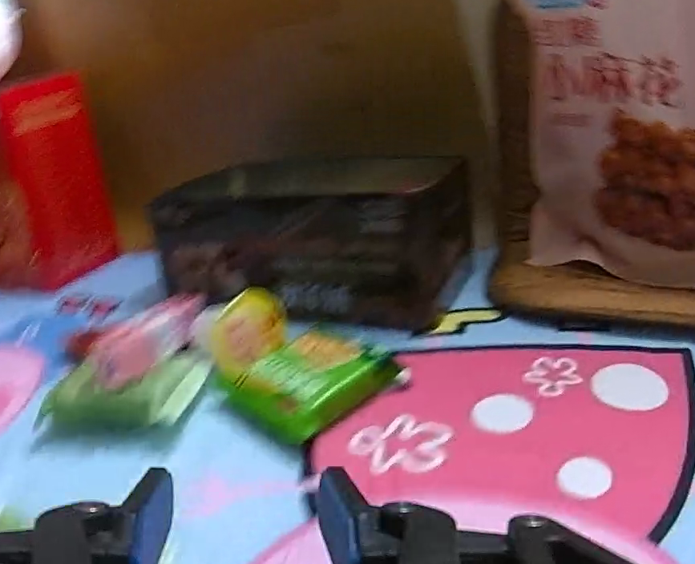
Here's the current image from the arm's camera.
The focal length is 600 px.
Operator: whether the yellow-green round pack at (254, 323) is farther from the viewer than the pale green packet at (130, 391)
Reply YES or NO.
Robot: YES.
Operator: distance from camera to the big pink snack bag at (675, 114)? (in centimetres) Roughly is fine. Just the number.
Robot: 32
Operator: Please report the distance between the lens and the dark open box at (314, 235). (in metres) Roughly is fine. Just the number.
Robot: 0.35
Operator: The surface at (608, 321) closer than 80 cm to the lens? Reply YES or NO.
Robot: YES.
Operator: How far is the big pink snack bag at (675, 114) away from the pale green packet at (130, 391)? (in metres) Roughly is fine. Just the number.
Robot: 0.35
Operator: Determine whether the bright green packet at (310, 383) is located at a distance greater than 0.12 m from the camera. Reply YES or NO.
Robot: YES.
